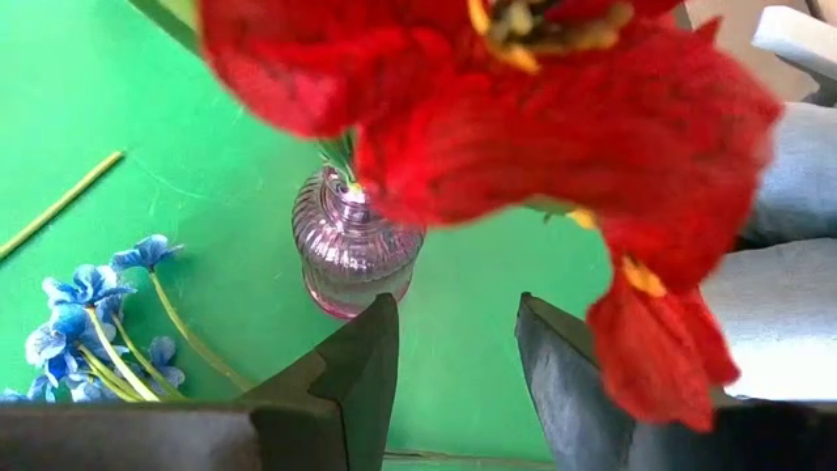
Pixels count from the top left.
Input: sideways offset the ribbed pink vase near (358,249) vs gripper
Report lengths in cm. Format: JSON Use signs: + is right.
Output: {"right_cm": -3.6}
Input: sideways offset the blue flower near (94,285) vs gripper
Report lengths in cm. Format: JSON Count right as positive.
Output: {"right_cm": -15.9}
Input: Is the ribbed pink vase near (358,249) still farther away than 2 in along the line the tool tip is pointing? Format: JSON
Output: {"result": true}
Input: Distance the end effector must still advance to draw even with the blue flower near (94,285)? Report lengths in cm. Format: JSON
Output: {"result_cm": 7.4}
